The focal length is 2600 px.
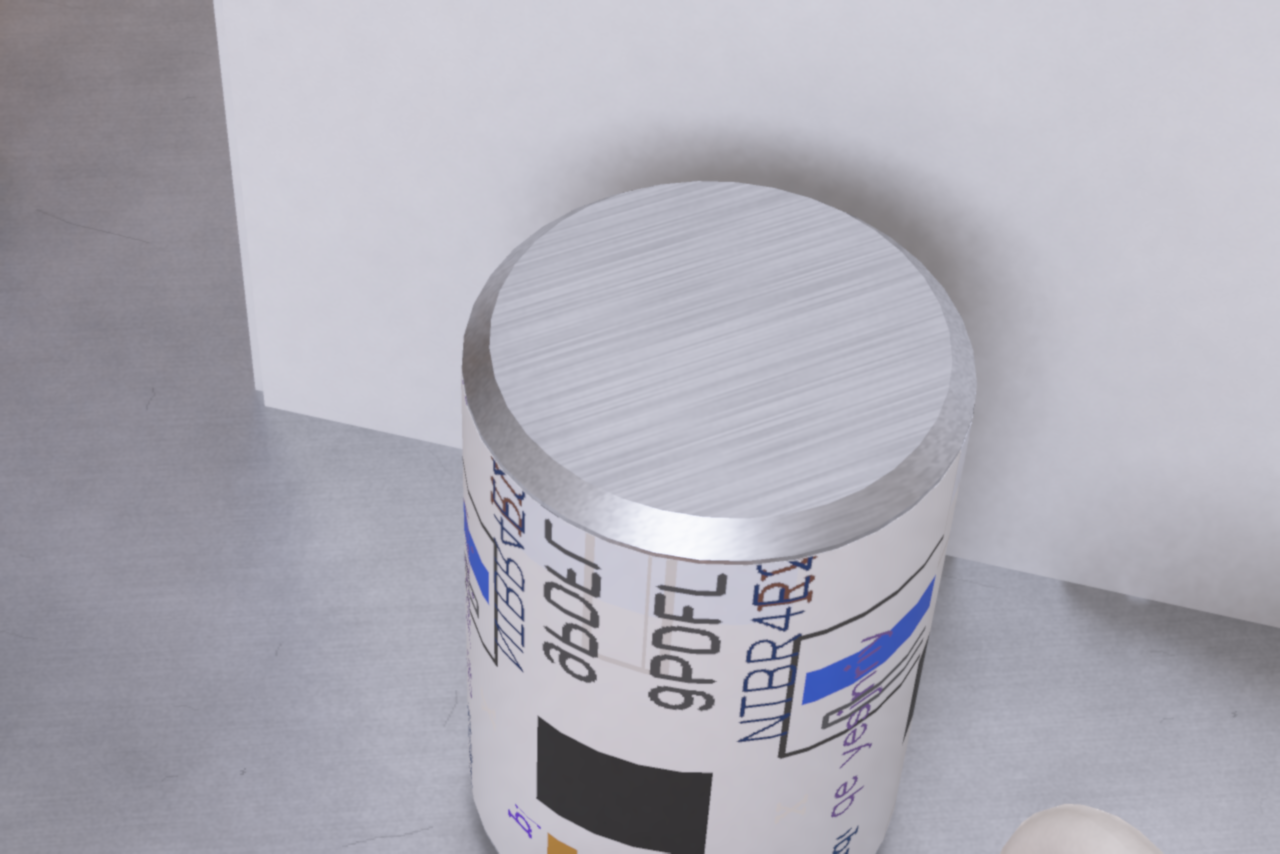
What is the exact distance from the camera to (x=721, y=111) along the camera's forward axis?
421mm

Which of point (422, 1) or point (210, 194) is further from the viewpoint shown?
point (210, 194)

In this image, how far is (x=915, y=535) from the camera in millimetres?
365

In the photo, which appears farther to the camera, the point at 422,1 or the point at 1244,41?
the point at 422,1

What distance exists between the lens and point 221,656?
18.34 inches

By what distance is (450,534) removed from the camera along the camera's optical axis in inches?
19.15

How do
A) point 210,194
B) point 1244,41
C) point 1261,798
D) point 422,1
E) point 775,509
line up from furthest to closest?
point 210,194, point 1261,798, point 422,1, point 1244,41, point 775,509

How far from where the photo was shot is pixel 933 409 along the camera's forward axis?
363mm

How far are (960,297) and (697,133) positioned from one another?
53mm

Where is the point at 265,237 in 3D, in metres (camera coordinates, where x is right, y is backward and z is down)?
(-0.068, -0.470, -0.034)

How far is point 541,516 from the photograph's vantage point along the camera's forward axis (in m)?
0.36

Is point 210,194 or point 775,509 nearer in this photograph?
point 775,509

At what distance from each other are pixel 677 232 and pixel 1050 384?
9.3cm

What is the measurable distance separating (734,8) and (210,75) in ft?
0.65

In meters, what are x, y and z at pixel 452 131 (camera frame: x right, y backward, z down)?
(-0.032, -0.439, -0.050)

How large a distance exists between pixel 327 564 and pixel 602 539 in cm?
13.9

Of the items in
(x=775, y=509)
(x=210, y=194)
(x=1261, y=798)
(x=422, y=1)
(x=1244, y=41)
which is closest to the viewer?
(x=775, y=509)

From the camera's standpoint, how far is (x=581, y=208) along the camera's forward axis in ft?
1.28

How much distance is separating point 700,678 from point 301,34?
135 mm

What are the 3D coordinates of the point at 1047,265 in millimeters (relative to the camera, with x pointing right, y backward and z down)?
(67, -428, -27)

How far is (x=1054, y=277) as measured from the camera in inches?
16.91

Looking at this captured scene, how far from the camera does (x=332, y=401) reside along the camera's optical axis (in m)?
0.50

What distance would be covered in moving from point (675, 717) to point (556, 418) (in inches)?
1.95
